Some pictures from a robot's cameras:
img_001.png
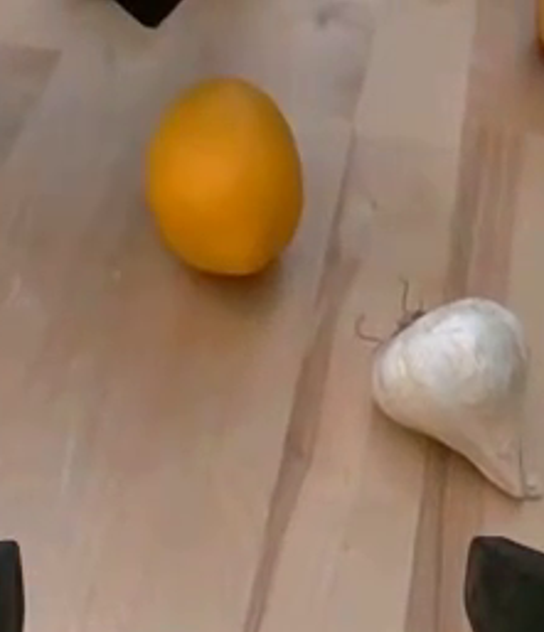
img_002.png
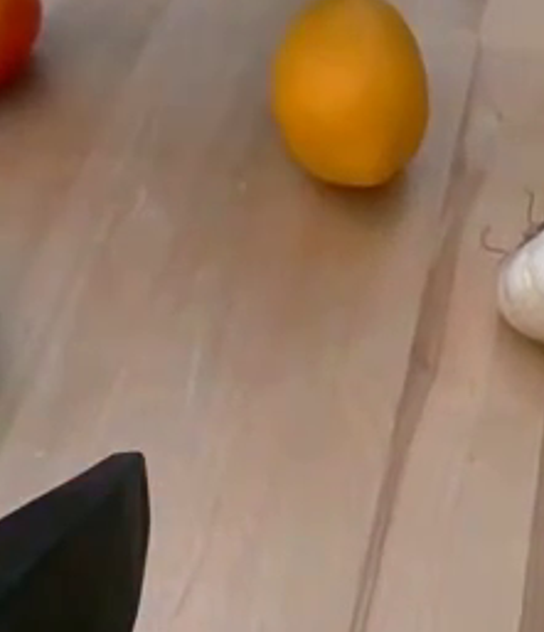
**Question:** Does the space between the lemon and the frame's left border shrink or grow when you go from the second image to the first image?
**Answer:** shrink

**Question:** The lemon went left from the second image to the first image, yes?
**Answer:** yes

